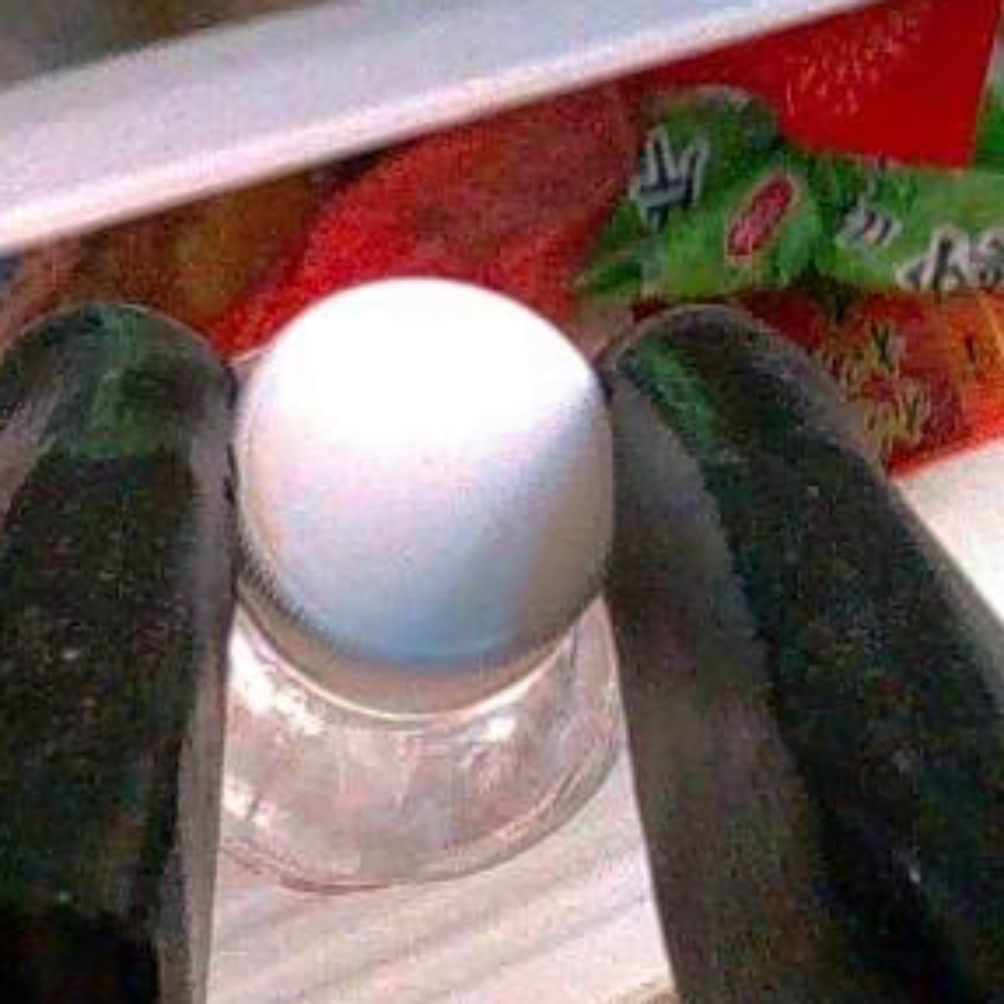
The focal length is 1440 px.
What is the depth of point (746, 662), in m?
0.067
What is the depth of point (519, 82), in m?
0.290
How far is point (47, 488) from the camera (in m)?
0.075
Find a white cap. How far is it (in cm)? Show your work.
Pixel: (425, 456)
Edge pixels: (423, 281), (423, 708)
Size in pixels = 708 - 281 = 427 px
Actual size ≈ 2.9 cm
Depth = focal length · actual size / size in pixels = 1440 · 2.9 / 427 = 9.8 cm
